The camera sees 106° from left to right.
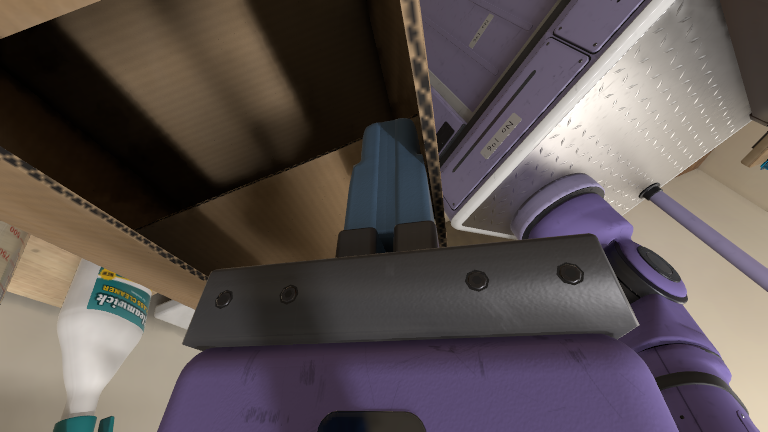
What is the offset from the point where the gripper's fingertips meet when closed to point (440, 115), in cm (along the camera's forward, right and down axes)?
(53.0, 12.1, -19.9)

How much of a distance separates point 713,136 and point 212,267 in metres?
1.002

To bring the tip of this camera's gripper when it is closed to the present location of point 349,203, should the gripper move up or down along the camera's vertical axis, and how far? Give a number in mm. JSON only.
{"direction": "down", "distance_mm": 22}

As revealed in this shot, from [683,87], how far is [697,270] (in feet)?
10.146

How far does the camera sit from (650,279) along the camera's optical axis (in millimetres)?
451

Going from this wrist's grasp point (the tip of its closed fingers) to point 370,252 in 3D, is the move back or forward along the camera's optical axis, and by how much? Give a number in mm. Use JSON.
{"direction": "back", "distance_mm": 51}

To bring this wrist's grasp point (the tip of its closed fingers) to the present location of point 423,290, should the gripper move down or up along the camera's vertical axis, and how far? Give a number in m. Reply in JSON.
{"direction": "down", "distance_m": 0.042}

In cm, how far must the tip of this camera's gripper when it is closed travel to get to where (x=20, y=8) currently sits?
20.0

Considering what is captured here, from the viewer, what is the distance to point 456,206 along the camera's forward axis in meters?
0.578

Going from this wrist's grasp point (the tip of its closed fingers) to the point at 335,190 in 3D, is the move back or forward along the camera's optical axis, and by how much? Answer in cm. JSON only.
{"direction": "forward", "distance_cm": 16.7}

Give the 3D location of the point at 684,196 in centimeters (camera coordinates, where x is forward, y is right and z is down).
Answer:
(295.2, 302.0, -19.6)

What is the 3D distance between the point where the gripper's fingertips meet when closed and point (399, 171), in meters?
0.036

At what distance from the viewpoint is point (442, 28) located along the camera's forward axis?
2.400ft

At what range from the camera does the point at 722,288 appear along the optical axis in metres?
2.424

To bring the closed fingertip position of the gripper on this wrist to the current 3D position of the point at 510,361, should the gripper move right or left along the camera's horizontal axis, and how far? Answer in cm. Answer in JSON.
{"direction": "right", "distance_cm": 1.6}

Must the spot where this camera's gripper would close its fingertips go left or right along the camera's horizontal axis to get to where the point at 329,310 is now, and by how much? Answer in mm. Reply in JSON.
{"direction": "left", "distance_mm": 18}

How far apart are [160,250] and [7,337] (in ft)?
1.660

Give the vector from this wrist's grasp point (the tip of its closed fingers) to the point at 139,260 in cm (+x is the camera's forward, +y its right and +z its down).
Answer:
(6.0, -16.3, 5.5)

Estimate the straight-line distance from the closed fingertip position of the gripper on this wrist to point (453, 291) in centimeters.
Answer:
8.0

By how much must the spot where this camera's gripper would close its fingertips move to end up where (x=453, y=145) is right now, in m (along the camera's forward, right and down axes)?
(0.488, 0.140, -0.122)
